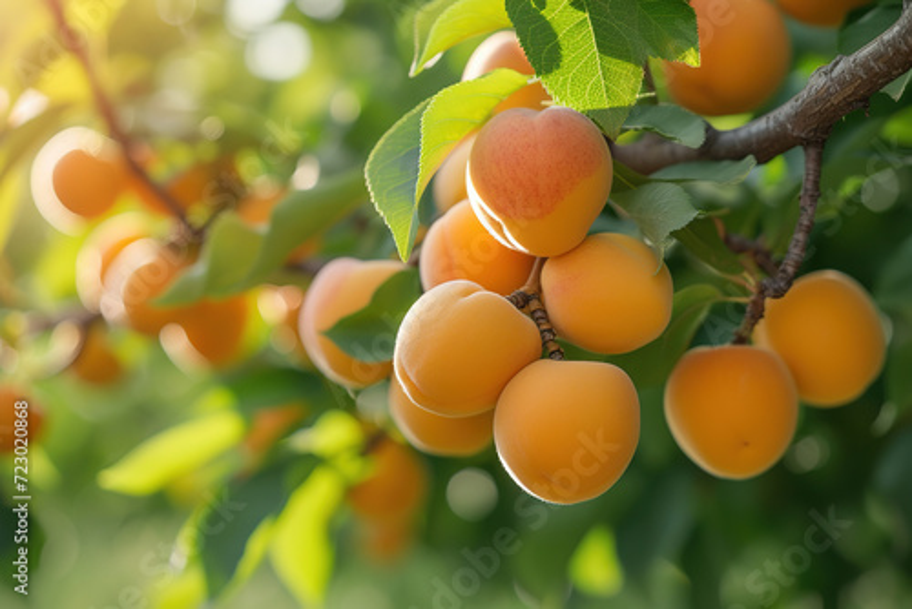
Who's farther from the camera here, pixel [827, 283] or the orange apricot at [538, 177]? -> pixel [827, 283]
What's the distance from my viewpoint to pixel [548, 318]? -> about 18.1 inches
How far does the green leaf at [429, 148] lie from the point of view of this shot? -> about 18.1 inches
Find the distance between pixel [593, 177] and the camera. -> about 17.4 inches
